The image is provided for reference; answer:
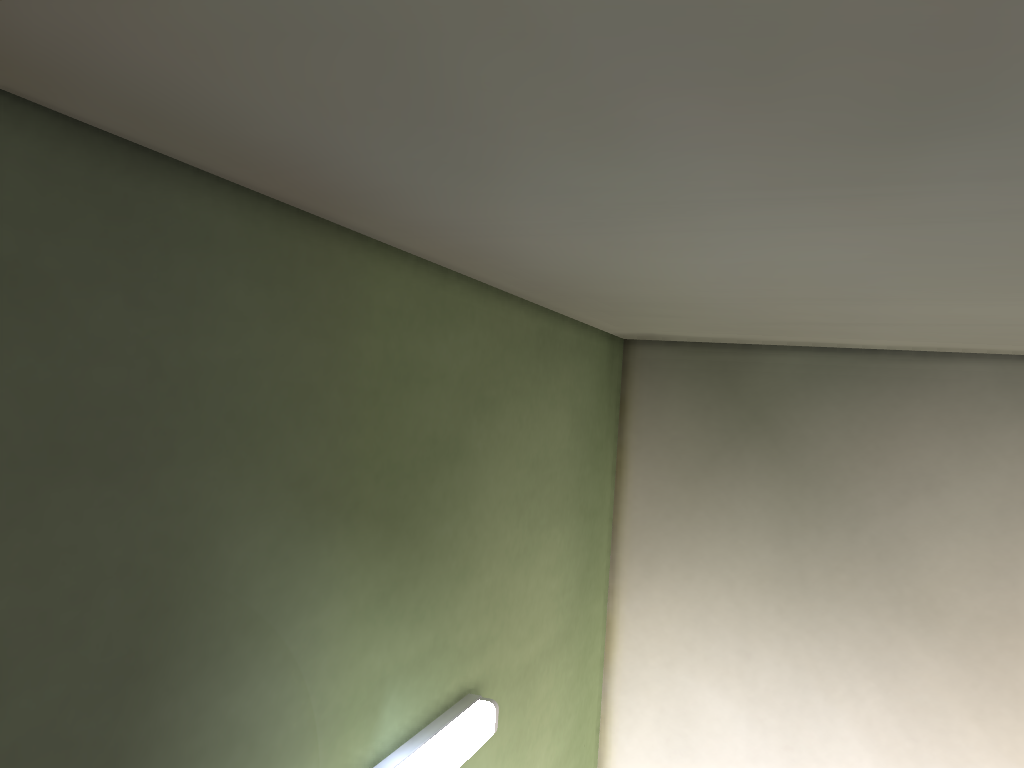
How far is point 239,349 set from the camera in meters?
1.03

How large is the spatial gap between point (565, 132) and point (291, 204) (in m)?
0.48

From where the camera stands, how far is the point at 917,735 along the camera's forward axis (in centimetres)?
267.0

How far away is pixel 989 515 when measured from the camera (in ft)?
8.63

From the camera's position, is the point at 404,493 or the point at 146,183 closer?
the point at 146,183

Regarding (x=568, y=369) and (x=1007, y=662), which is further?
(x=1007, y=662)

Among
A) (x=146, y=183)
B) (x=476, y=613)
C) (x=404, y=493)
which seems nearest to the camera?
(x=146, y=183)

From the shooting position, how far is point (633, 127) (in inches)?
28.22

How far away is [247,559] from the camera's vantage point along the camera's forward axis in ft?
3.51

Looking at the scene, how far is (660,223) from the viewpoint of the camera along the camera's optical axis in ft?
3.55

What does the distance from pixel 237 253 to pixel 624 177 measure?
43.8cm

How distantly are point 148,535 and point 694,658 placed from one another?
90.14 inches

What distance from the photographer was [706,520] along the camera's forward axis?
288.2 cm

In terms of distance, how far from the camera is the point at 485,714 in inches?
67.19

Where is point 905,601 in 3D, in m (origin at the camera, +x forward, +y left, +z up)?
(2.692, -1.149, -0.635)

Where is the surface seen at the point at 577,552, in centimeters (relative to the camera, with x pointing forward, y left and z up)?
(255.9, -18.2, -46.8)

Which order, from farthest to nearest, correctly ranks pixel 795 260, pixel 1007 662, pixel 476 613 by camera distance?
pixel 1007 662 > pixel 476 613 > pixel 795 260

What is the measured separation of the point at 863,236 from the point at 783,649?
201.4cm

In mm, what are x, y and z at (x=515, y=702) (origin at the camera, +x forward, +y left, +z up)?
(2089, -8, -721)

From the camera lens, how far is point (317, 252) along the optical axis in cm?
117.8

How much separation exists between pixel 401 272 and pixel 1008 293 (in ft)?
3.14

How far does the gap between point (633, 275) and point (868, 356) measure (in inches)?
58.99

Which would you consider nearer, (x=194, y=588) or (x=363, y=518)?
(x=194, y=588)
